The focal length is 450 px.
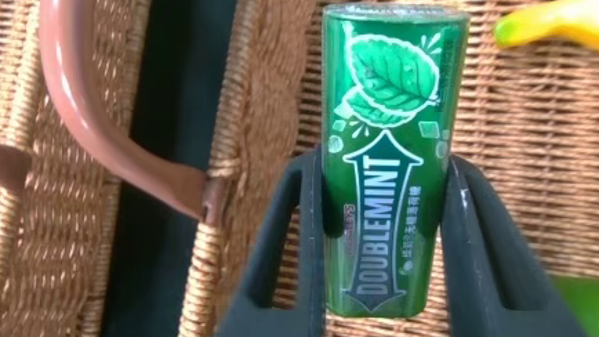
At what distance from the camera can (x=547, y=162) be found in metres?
0.188

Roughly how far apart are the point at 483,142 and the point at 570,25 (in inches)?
2.32

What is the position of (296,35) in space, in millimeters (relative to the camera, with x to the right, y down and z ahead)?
(-1, -62, 213)

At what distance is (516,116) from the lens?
0.195 metres

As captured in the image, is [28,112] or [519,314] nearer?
[519,314]

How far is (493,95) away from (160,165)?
0.483 feet

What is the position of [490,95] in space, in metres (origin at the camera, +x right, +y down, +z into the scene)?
(0.088, -0.034, 0.200)

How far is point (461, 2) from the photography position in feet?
0.691

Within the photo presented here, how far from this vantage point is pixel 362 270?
4.31 inches

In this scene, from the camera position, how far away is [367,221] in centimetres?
10.3

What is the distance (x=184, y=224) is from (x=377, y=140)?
0.166m

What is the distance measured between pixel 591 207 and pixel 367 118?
0.144m

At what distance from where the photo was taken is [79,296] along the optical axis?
22.9 cm

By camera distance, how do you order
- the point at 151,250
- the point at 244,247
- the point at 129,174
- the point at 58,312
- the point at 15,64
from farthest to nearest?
the point at 15,64 → the point at 151,250 → the point at 58,312 → the point at 244,247 → the point at 129,174

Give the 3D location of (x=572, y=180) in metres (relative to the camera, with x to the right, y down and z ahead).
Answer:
(0.119, 0.005, 0.184)

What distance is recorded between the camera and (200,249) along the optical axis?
158mm

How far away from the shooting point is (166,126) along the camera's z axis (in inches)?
9.87

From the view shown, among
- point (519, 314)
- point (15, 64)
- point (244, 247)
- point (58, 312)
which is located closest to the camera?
point (519, 314)

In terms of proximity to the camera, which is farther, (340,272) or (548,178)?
(548,178)

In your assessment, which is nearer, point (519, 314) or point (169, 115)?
point (519, 314)

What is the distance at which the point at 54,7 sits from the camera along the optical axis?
0.119m

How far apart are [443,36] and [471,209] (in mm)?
36
